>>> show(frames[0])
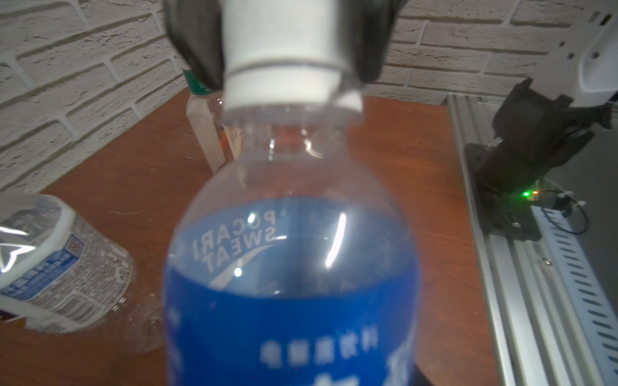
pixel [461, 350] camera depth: 23.1 centimeters
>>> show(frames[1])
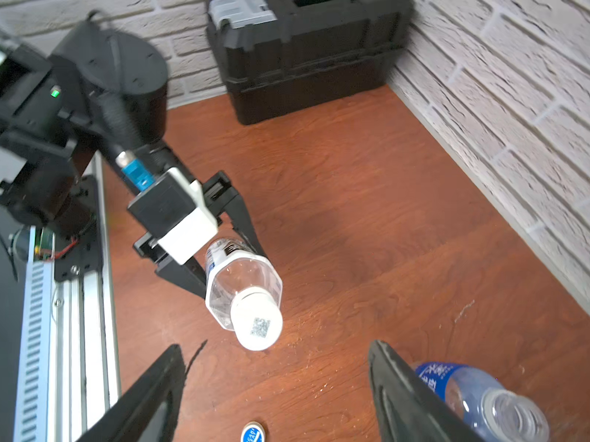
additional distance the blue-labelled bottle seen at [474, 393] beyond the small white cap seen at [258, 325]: 6.8 centimeters
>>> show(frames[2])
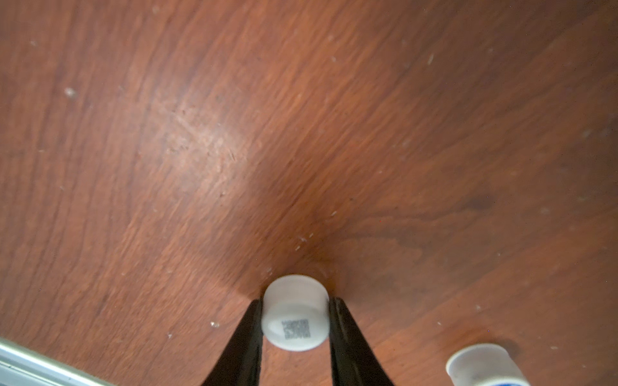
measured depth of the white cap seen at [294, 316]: 8.5 centimeters
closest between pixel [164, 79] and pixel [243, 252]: pixel [164, 79]
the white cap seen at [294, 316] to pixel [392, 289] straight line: 4.4 centimeters
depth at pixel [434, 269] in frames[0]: 28.5 centimeters
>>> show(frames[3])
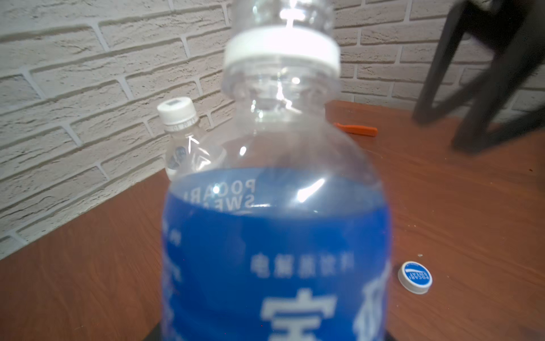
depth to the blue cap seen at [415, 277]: 22.6 centimeters
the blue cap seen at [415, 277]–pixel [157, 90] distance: 62.2 centimeters
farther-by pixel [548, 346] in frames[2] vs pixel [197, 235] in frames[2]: 3.0 centimeters
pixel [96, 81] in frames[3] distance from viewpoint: 41.0 centimeters
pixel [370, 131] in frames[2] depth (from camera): 6.9 centimeters
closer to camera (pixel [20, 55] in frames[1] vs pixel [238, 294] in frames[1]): pixel [238, 294] in frames[1]
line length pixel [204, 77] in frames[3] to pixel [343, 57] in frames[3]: 47.4 centimeters
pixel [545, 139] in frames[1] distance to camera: 43.0 centimeters
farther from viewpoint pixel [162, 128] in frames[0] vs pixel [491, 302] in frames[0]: pixel [162, 128] in frames[0]
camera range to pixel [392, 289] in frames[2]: 9.5 centimeters
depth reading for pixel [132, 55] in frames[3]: 43.8 centimeters
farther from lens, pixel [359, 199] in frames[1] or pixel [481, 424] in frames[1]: pixel [359, 199] in frames[1]
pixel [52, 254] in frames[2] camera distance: 8.8 centimeters
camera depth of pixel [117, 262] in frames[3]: 32.3 centimeters
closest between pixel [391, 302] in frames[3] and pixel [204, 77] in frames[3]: pixel [391, 302] in frames[3]
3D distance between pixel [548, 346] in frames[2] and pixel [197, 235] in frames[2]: 18.3 centimeters
